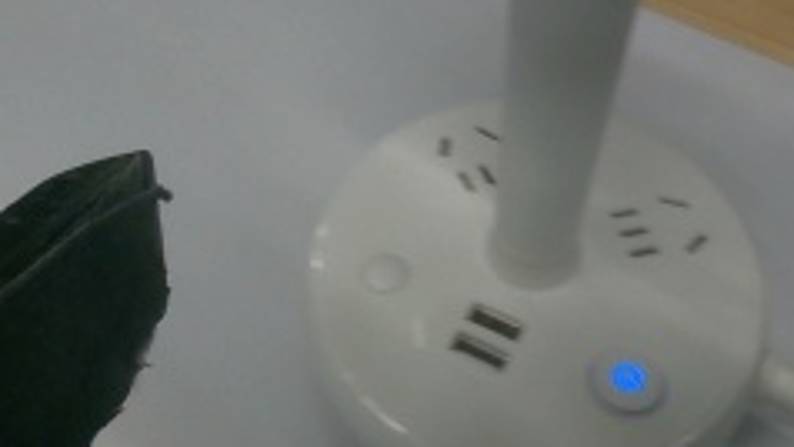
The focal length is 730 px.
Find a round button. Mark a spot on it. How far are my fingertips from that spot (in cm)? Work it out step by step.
Where the fingertips would meet: at (486, 185), depth ≈ 11.2 cm
Round button: at (625, 378), depth ≈ 16.2 cm
Ahead = object depth - fingertip depth = 16.2 - 11.2 = 5.0 cm
Right of the fingertips ≈ 3.5 cm
Down from the fingertips ≈ 4.6 cm
Total distance = √(ahead² + right² + down²) = √(5.0² + 3.5² + 4.6²) = 7.6 cm
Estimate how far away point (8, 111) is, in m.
0.27
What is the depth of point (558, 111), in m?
0.14
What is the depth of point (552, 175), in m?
0.15
